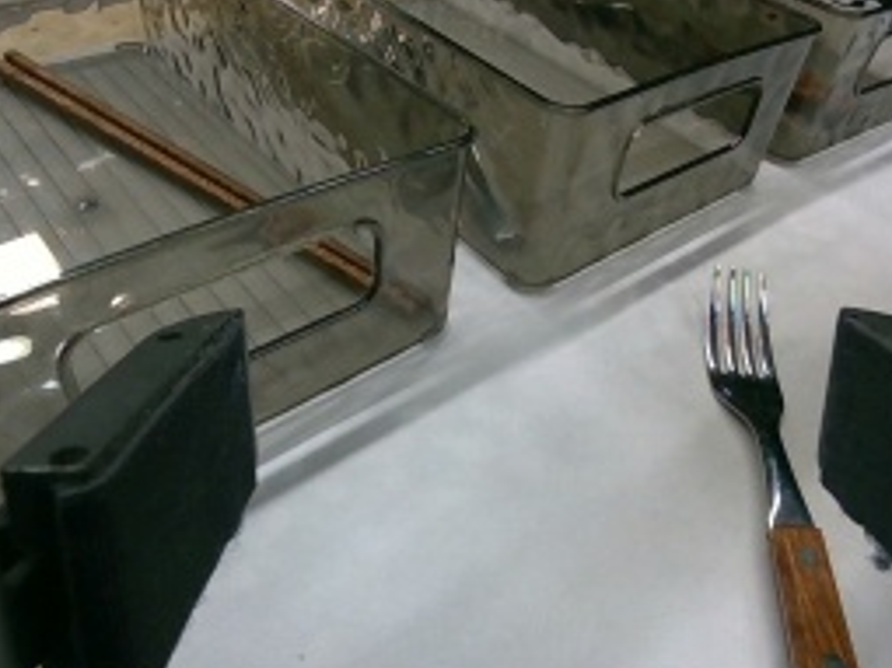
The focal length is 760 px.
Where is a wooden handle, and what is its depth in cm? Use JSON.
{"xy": [820, 652], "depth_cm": 17.8}
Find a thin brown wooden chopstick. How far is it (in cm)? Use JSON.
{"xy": [22, 75], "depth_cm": 34.2}
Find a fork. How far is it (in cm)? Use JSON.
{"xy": [739, 340], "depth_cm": 27.2}
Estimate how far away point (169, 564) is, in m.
0.073
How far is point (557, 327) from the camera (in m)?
0.270
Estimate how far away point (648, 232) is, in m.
0.310
